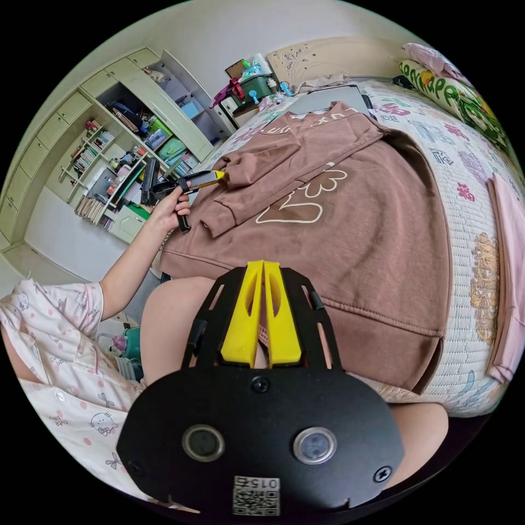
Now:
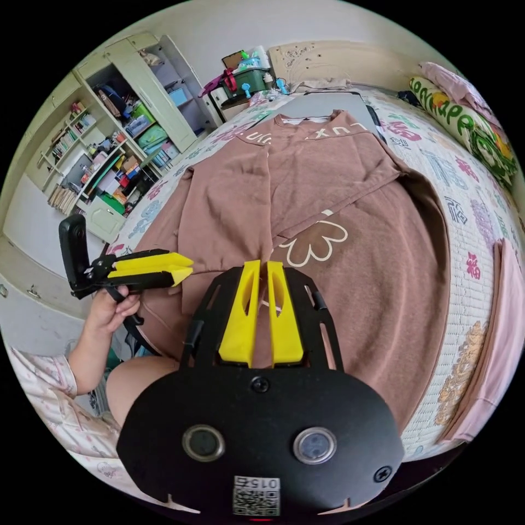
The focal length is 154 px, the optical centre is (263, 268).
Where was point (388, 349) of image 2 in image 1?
[396, 236]
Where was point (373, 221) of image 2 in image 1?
[365, 164]
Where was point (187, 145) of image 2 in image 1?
[205, 155]
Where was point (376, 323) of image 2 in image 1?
[379, 218]
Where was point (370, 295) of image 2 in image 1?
[370, 203]
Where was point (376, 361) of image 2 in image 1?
[388, 243]
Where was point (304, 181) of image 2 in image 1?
[312, 151]
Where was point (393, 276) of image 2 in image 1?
[385, 190]
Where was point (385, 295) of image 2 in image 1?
[381, 201]
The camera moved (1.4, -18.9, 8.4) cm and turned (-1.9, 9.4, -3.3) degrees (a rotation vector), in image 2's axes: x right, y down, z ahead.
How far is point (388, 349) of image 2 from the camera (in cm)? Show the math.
Match in image 1: (396, 236)
Lens distortion: too large to triangulate
Depth by eye: about 18.1 cm
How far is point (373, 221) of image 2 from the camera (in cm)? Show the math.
Match in image 1: (365, 164)
Lens distortion: too large to triangulate
Depth by eye: about 27.3 cm
